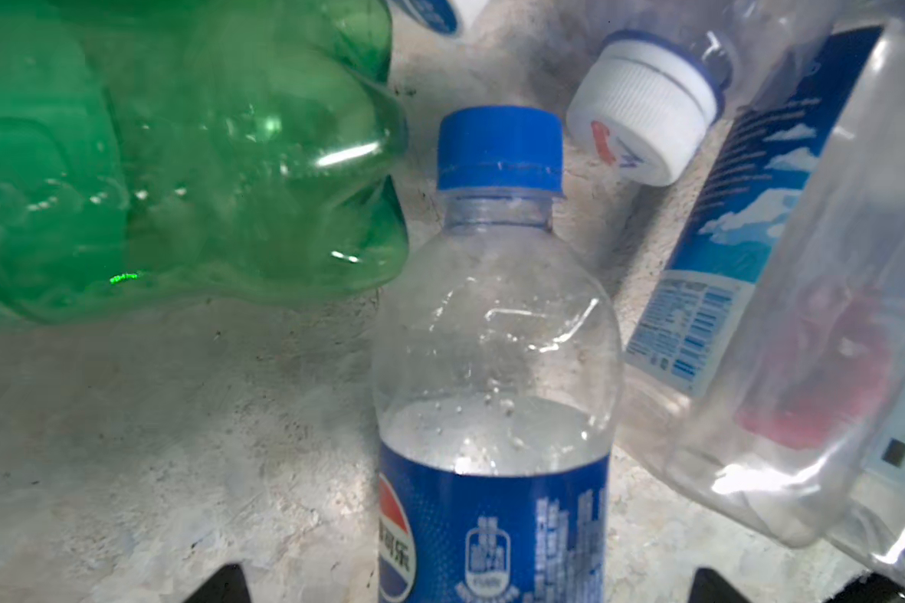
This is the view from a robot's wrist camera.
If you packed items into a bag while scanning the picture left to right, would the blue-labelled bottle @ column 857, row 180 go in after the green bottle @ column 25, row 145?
yes
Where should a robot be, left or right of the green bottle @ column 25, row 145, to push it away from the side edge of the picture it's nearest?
left
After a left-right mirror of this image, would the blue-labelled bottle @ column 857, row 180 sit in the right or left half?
left
